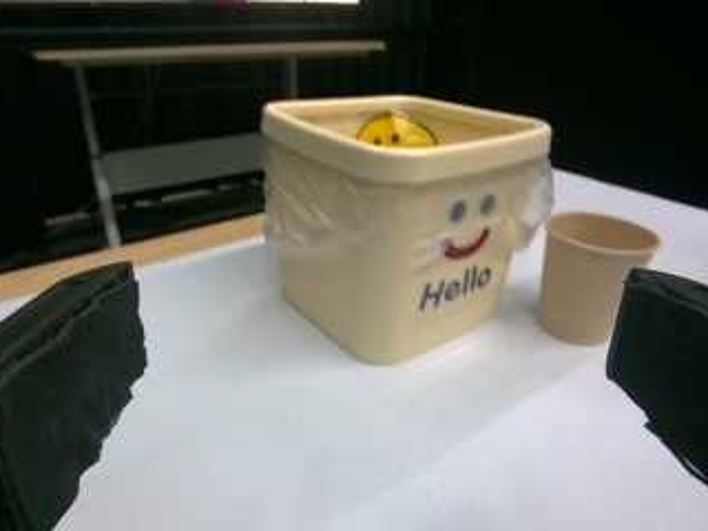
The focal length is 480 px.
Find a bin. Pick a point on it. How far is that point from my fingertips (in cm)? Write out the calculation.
Where the fingertips would meet: at (370, 297), depth: about 11.4 cm
Bin: at (401, 233), depth: about 27.6 cm
Forward = object depth - fingertip depth = 27.6 - 11.4 = 16.2 cm
Right of the fingertips: about 3.1 cm
Down from the fingertips: about -2.6 cm
Straight-line distance = sqrt(forward^2 + right^2 + down^2) = sqrt(16.2^2 + 3.1^2 + (-2.6)^2) = 16.7 cm
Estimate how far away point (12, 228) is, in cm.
176.5
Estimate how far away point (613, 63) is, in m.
1.024
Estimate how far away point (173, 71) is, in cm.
201.7
